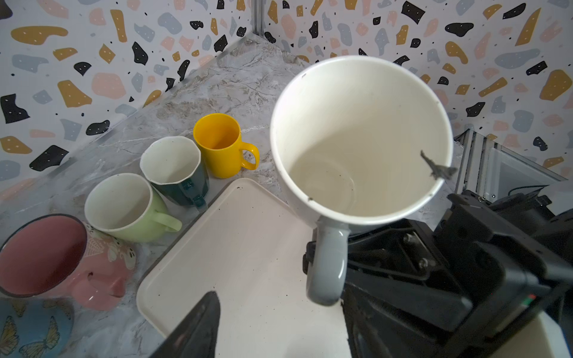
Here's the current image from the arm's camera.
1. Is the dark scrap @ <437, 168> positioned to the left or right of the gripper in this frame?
right
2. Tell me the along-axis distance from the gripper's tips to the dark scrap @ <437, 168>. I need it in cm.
roughly 1.7 cm
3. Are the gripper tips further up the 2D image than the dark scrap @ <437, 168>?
no
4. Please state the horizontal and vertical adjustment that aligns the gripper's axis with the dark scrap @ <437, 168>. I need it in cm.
right: 6.6 cm, then up: 5.7 cm
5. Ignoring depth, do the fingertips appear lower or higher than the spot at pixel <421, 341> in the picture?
higher
